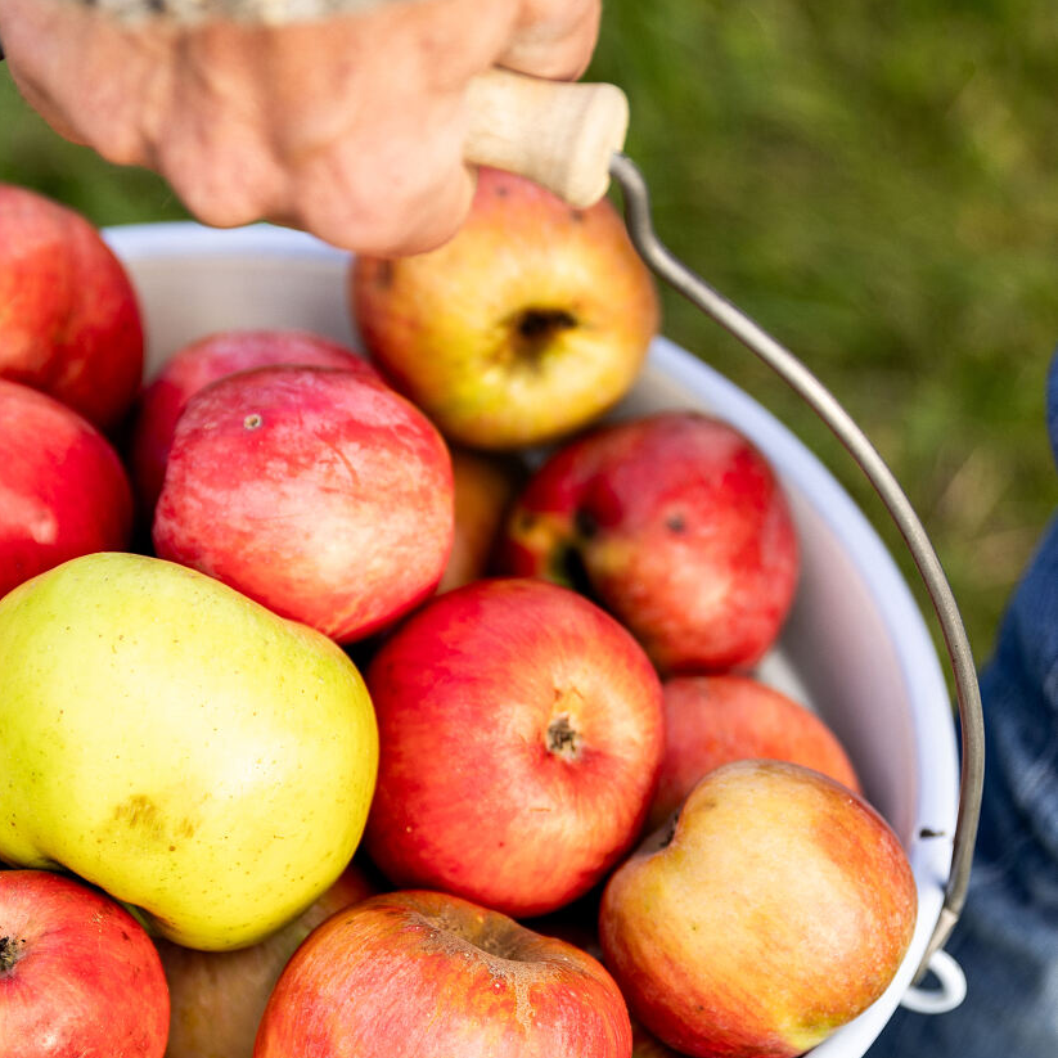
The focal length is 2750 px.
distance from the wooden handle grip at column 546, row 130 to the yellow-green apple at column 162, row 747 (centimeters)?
13.8
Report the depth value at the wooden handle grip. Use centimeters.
48.1
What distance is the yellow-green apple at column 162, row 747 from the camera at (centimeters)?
53.3
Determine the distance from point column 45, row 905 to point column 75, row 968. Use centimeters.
1.7
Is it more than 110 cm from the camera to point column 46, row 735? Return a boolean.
False
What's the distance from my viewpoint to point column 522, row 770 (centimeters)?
57.3
